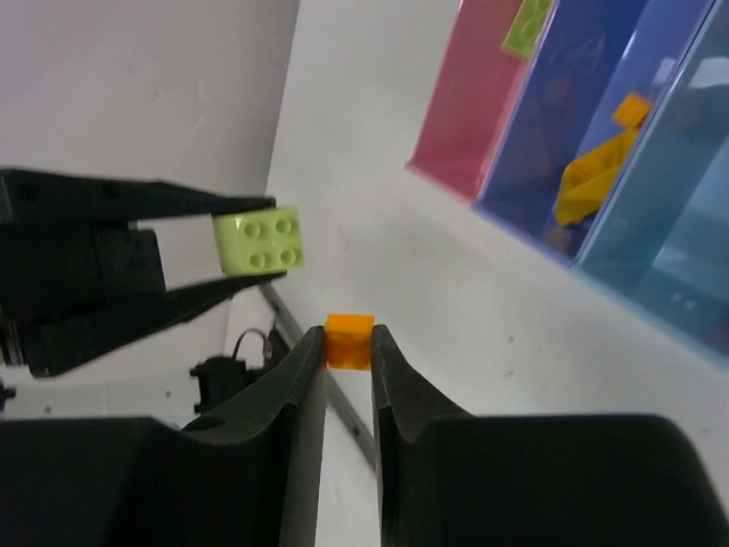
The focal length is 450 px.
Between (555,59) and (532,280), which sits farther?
(532,280)

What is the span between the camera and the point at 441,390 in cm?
40.3

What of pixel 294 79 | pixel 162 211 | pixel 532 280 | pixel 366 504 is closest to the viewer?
pixel 162 211

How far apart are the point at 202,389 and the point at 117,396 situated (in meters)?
0.093

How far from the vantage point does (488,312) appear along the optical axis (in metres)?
0.357

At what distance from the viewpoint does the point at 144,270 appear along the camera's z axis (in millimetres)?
251

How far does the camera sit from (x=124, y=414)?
20.02 inches

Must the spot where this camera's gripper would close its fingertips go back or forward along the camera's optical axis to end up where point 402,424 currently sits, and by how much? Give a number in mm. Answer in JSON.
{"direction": "back", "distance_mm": 79}

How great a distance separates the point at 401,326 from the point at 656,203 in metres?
0.268

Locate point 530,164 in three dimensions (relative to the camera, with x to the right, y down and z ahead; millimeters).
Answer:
(100, -68, 274)

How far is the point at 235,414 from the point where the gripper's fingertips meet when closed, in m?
0.073

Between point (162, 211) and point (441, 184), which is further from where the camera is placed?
point (441, 184)

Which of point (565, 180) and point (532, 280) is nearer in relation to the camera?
point (565, 180)

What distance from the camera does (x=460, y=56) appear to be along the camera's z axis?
29.7 centimetres

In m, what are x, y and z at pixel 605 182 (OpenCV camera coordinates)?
(0.129, -0.051, 0.242)

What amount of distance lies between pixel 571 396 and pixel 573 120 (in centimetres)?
17.6

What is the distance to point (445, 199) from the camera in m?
0.395

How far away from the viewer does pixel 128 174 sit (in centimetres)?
71.0

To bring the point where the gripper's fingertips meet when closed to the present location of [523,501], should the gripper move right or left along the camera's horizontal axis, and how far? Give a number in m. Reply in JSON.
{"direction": "right", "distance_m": 0.016}

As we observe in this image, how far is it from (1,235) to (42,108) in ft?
1.896

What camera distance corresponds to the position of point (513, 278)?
33.6 cm

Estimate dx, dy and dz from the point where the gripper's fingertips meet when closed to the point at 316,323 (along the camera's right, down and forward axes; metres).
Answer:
(-0.064, 0.043, 0.463)

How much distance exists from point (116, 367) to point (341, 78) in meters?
0.684

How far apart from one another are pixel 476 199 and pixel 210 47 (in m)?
0.600

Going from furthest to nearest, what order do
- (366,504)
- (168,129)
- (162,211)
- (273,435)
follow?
1. (168,129)
2. (366,504)
3. (162,211)
4. (273,435)

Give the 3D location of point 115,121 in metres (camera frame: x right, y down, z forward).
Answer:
(-0.376, -0.233, 0.667)

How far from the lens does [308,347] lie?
0.121 meters
